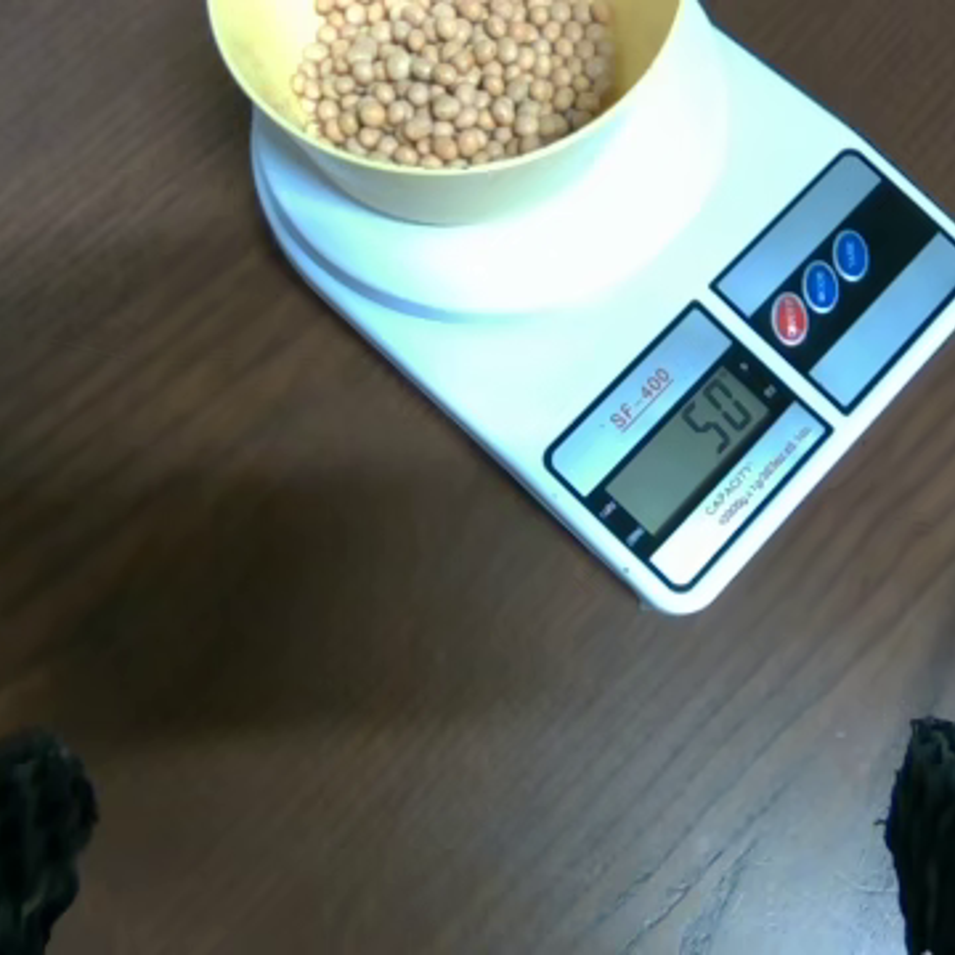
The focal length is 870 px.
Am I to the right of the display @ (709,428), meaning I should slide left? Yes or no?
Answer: no
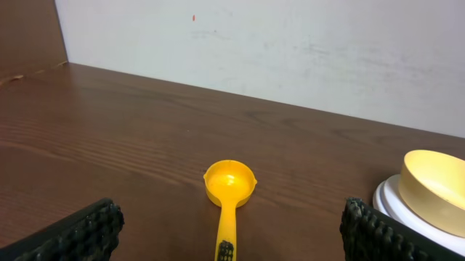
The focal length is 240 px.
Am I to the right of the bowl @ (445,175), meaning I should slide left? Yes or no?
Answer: no
